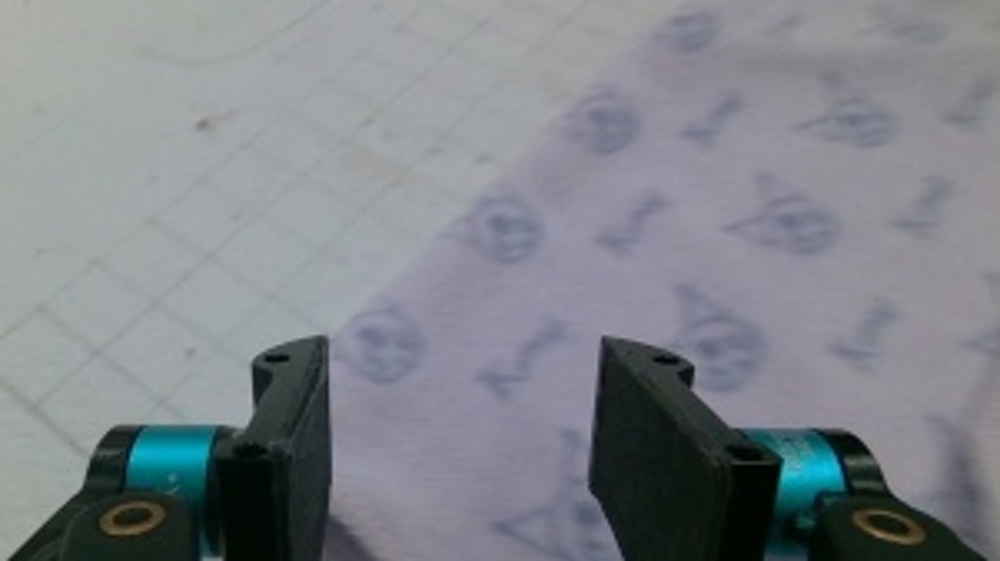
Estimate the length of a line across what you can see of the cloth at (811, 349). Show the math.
Physical size: about 15.3 cm
Edges: (573, 108), (974, 514)
Size in pixels = sqrt((974 - 573)^2 + (514 - 108)^2) = 571 px
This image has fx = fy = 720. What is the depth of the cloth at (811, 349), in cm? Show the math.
Depth = focal length * physical size / size in pixels = 720 * 15.3 / 571 = 19.3 cm
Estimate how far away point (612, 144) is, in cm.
22.2
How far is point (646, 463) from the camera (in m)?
0.088
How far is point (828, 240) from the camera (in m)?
0.199
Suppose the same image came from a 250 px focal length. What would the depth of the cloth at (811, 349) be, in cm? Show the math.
Depth = focal length * physical size / size in pixels = 250 * 15.3 / 571 = 6.7 cm
